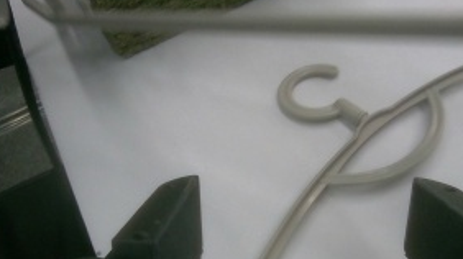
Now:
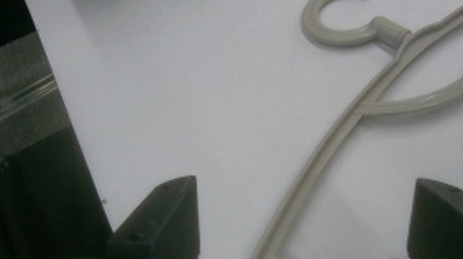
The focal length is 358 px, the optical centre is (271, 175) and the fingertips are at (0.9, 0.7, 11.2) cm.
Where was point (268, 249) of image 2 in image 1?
out of view
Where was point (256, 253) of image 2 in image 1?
out of view
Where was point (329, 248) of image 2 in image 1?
out of view
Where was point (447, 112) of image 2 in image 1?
[397, 183]
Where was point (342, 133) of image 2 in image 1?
[311, 198]
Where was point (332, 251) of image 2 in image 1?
out of view
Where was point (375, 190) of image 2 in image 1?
[337, 250]
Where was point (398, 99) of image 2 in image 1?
[357, 171]
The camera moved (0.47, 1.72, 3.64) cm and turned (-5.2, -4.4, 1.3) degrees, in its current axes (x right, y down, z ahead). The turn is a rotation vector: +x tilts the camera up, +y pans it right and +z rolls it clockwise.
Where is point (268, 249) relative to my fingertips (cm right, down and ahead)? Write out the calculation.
Match in image 1: out of view, so can't triangulate
Depth by eye ≈ 17.6 cm
Right of the camera = (x − centre x) × depth ÷ focal length = (268 − 271) × 17.6 ÷ 358 = -0.1 cm
Down from the camera = (y − centre y) × depth ÷ focal length = (249 − 175) × 17.6 ÷ 358 = 3.6 cm
Offset = (right, down, depth) − fingertips = (-0.1, 3.6, 17.6) − (0.9, 0.7, 11.2) = (-1.0, 2.9, 6.4) cm
Between the fingers? no
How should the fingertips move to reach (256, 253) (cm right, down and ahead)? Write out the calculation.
Match in image 1: out of view, so can't triangulate
Depth by eye ≈ 17.3 cm
Right of the camera = (x − centre x) × depth ÷ focal length = (256 − 271) × 17.3 ÷ 358 = -0.7 cm
Down from the camera = (y − centre y) × depth ÷ focal length = (253 − 175) × 17.3 ÷ 358 = 3.8 cm
Offset = (right, down, depth) − fingertips = (-0.7, 3.8, 17.3) − (0.9, 0.7, 11.2) = (-1.6, 3.1, 6.1) cm
Between the fingers? no
